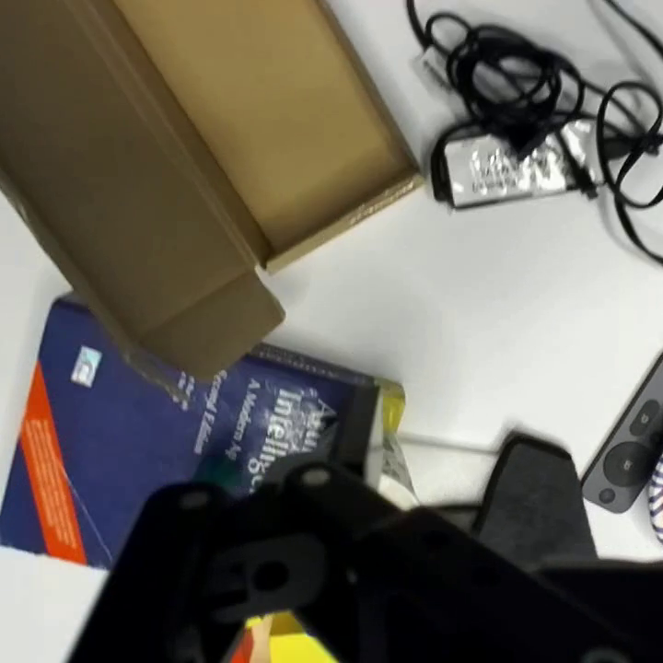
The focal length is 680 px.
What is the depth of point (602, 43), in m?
0.465
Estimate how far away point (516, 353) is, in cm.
51.2
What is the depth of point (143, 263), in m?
0.365
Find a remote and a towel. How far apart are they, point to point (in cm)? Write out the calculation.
Remote: at (637, 430), depth ≈ 52.5 cm
Towel: at (532, 507), depth ≈ 52.0 cm
Difference in the image plane ≈ 10.1 cm
Depth difference = 52.5 - 52.0 = 0.5 cm
Total distance = √(difference in the image plane² + depth difference²) = √(10.1² + 0.5²) = 10.1 cm
